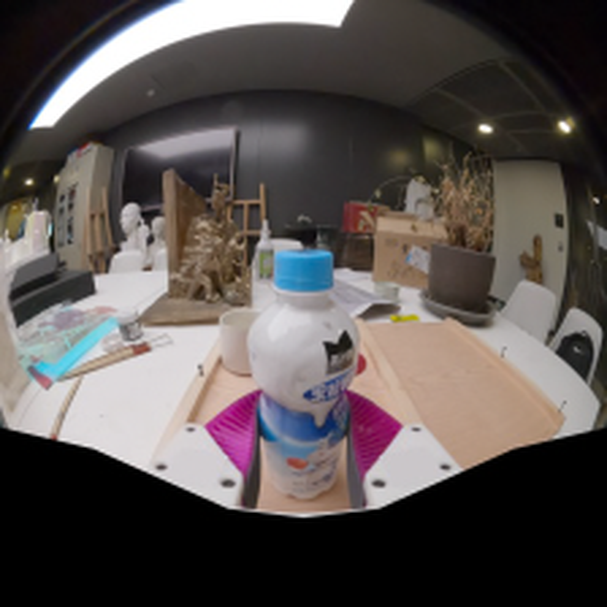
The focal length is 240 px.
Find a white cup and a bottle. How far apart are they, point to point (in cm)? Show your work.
White cup: at (239, 350), depth ~ 32.9 cm
Bottle: at (304, 348), depth ~ 9.5 cm
Difference in the image plane ~ 10.7 cm
Depth difference = 32.9 - 9.5 = 23.4 cm
Straight-line distance = sqrt(difference in the image plane**2 + depth difference**2) = sqrt(10.7**2 + 23.4**2) = 25.7 cm
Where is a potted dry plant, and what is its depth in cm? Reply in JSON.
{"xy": [459, 277], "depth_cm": 54.3}
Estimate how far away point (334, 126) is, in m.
2.141
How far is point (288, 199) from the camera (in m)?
2.371
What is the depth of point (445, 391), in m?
0.301
